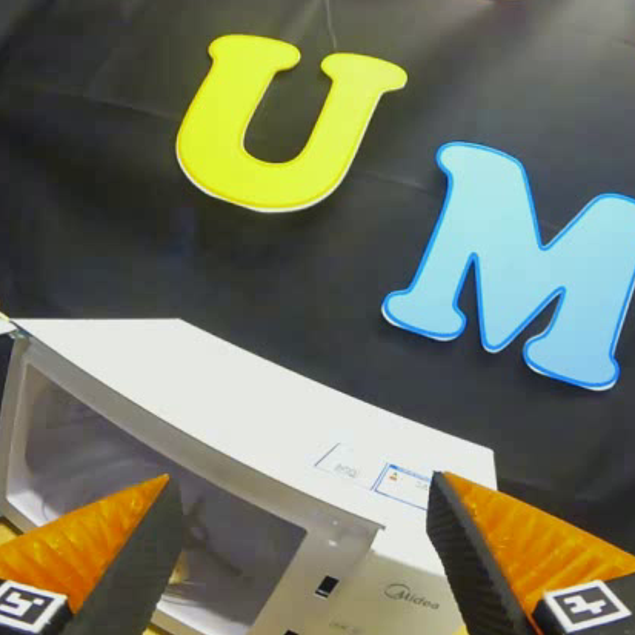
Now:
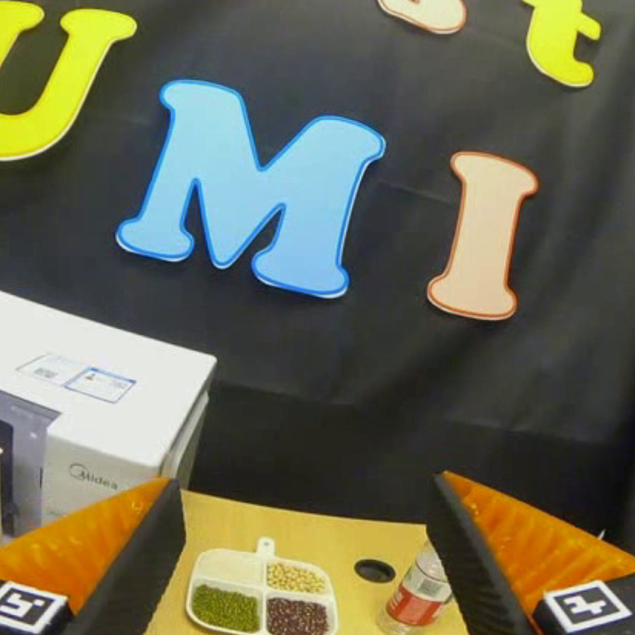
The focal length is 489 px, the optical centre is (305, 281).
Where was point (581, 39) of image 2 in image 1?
out of view
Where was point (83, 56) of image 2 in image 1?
[351, 106]
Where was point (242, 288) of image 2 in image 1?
[508, 373]
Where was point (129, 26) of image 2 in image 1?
[399, 77]
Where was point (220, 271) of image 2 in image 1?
[489, 354]
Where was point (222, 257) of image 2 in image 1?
[494, 340]
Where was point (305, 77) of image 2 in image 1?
[579, 146]
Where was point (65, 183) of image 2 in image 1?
[322, 241]
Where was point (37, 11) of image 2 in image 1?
[293, 51]
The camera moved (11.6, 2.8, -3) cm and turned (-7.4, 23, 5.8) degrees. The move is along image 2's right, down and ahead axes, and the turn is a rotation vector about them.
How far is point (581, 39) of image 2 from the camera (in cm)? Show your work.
In image 1: out of view, so can't triangulate
Depth by eye ≈ 77.0 cm
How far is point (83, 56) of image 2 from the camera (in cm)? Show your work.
In image 1: (351, 106)
Lens distortion: too large to triangulate
Depth by eye ≈ 63.9 cm
